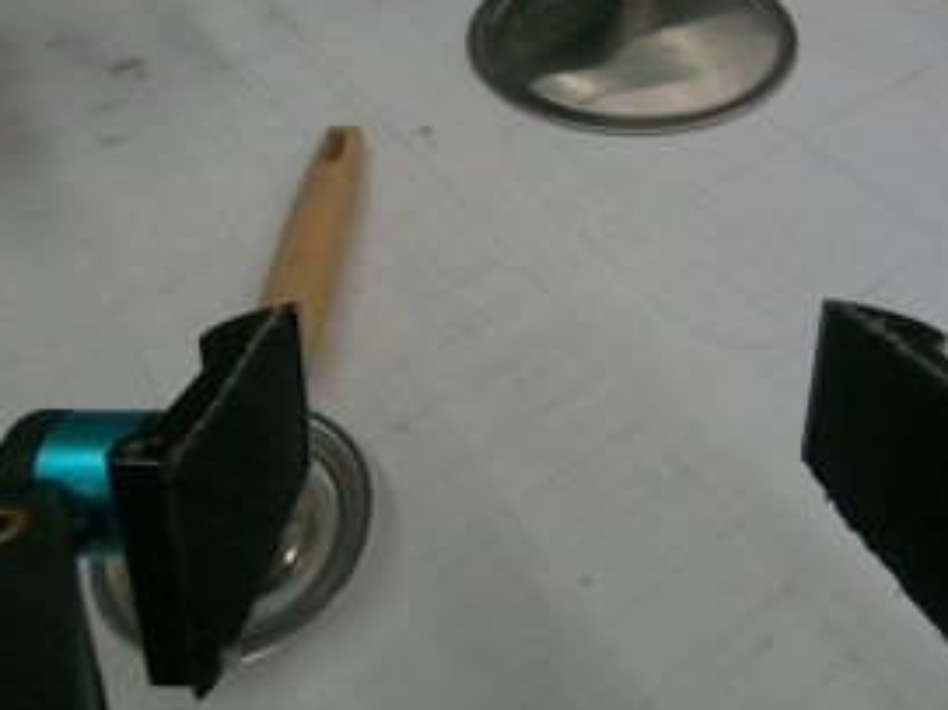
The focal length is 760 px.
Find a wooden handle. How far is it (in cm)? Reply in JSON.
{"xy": [316, 225], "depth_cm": 25.7}
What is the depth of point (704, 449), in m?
0.21
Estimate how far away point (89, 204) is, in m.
0.30
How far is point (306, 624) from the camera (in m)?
0.19
